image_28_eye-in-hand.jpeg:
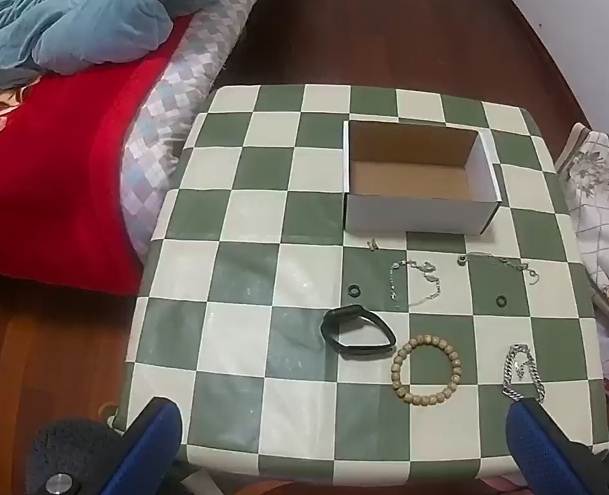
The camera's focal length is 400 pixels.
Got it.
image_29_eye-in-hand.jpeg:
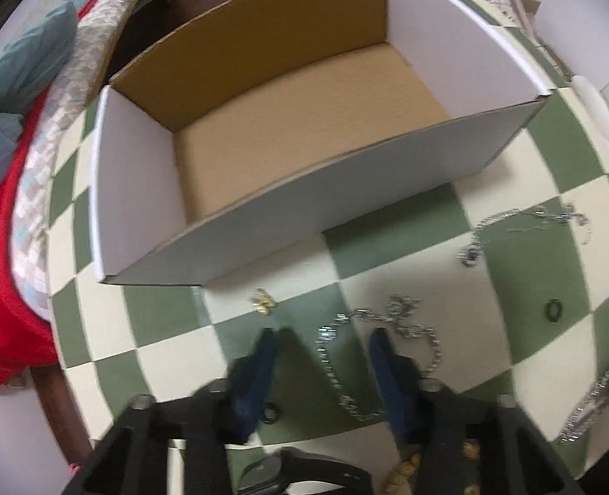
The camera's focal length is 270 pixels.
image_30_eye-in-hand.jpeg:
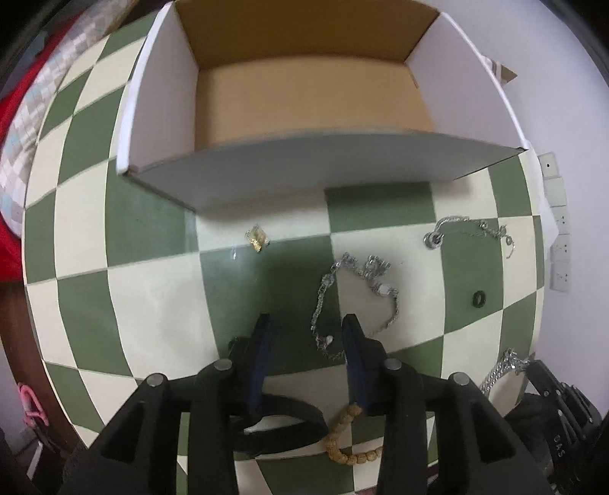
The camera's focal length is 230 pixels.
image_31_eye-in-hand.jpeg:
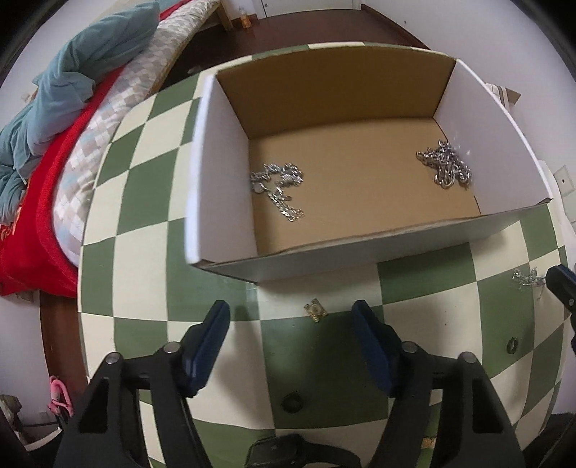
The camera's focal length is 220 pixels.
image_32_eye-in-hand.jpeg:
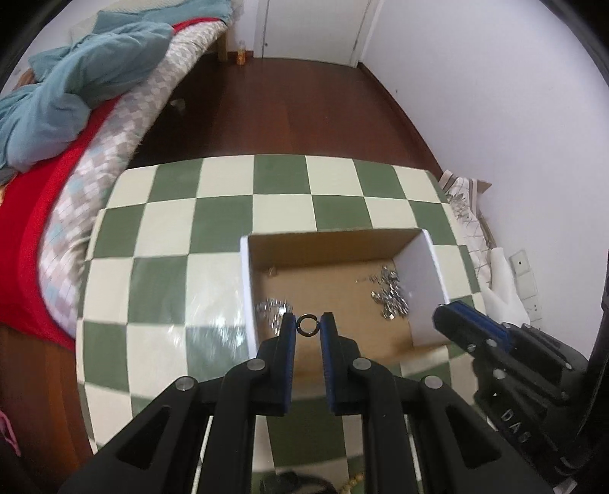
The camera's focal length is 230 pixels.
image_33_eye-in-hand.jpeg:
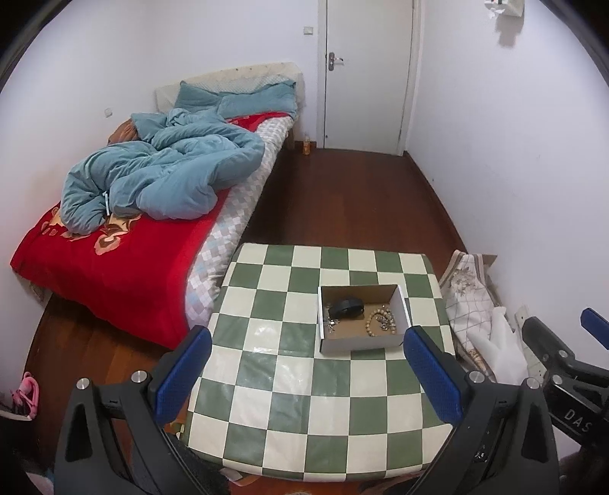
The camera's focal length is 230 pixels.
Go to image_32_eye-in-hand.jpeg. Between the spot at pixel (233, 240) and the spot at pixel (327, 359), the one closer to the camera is the spot at pixel (327, 359).
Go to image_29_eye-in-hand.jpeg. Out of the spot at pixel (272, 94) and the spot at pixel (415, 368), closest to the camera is the spot at pixel (415, 368).
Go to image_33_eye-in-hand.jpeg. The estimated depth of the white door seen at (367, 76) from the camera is 1.657m.
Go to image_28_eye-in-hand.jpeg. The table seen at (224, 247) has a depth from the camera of 0.475m.
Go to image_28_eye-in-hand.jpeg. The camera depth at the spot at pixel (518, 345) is 0.391m.
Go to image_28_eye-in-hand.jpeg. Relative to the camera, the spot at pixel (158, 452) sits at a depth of 0.090m.
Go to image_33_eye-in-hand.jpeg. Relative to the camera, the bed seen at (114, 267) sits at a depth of 0.538m.
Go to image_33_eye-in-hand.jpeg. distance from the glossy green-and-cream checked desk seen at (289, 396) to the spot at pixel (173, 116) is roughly 1.639m
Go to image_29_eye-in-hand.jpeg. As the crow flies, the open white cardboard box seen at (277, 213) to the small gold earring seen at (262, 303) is 0.066m.
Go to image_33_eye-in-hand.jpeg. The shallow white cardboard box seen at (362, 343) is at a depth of 0.433m.
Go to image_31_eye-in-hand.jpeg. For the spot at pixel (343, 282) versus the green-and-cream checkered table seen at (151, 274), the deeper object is the green-and-cream checkered table seen at (151, 274).
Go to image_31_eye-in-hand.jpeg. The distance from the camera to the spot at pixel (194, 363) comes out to 0.066m.
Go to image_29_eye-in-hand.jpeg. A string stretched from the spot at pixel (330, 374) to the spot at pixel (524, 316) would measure 0.113m.
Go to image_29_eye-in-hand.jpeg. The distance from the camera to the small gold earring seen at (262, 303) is 0.137m.
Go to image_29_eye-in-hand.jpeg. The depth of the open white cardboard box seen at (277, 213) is 0.088m.
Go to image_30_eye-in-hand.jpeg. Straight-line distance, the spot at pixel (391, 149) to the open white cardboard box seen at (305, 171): 0.037m.
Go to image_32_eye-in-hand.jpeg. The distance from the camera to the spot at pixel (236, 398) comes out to 0.062m.
